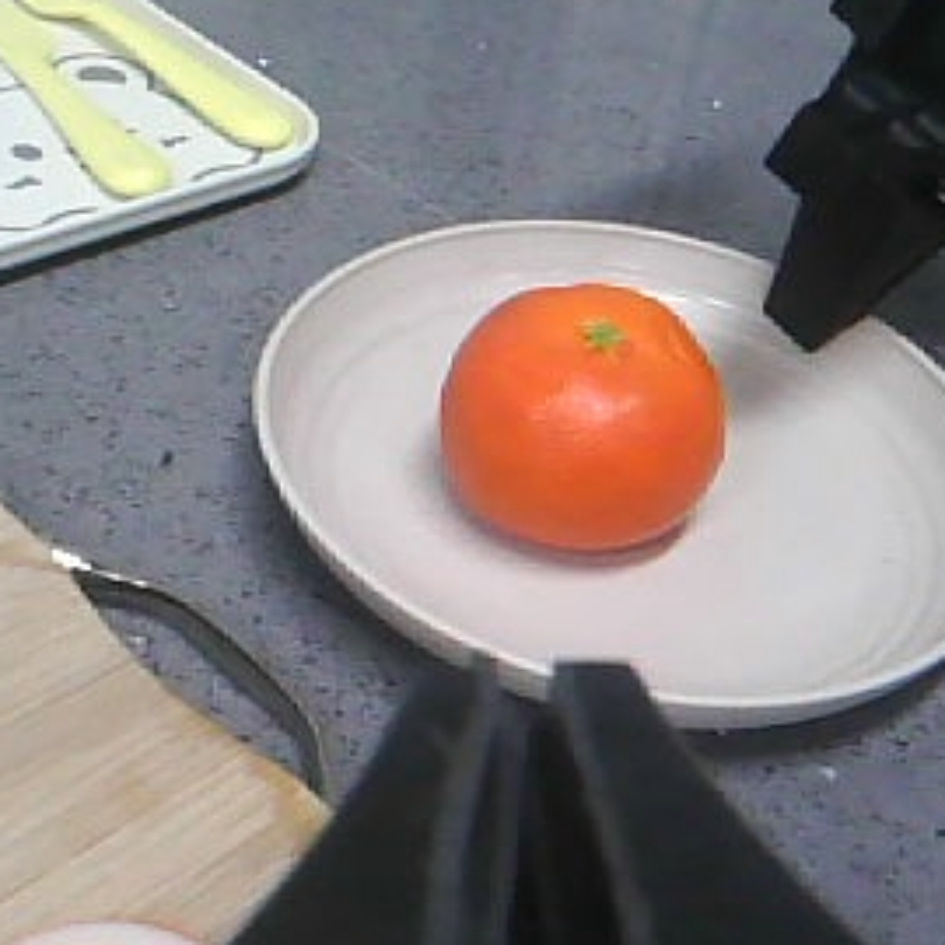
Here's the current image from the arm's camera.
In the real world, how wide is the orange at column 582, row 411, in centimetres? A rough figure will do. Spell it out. seven centimetres
